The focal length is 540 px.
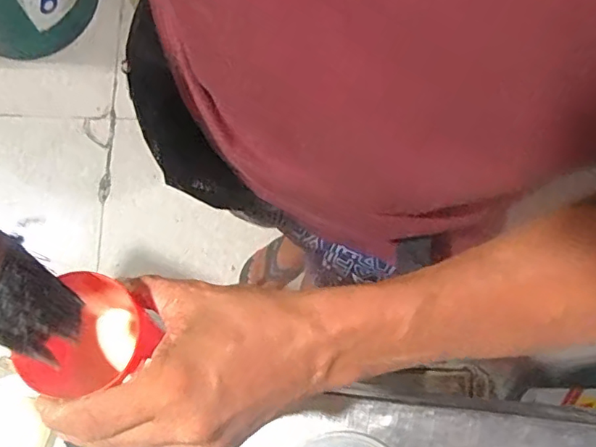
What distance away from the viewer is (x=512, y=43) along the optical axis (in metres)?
0.229

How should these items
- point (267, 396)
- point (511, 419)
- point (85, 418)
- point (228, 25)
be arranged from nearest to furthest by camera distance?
point (85, 418) < point (267, 396) < point (228, 25) < point (511, 419)

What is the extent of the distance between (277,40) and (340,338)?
15.1 cm

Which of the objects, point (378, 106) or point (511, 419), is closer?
point (378, 106)

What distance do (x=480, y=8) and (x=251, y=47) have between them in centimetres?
11.5

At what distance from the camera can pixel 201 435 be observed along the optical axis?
0.242 meters

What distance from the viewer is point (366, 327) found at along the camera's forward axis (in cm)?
27.2

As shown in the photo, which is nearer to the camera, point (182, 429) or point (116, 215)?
point (182, 429)

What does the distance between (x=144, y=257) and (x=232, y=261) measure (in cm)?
21.1

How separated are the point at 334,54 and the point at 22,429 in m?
0.359

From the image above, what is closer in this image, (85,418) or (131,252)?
(85,418)

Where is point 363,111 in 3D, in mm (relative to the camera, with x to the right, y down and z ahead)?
(32, -56, 294)

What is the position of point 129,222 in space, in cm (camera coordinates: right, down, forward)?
(-40.7, -0.1, 127.3)

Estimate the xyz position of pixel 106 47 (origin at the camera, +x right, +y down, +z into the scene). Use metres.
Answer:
(-0.484, -0.434, 1.386)

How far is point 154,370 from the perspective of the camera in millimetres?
244

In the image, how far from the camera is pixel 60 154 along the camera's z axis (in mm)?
1267

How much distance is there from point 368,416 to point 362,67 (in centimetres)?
27.6

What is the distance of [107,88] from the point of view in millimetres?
1366

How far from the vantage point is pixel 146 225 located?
1.278 metres

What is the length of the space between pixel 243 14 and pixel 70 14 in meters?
1.226

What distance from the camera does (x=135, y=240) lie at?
1259 mm

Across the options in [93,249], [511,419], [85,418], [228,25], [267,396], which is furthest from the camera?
[93,249]

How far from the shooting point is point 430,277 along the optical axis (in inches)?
11.24
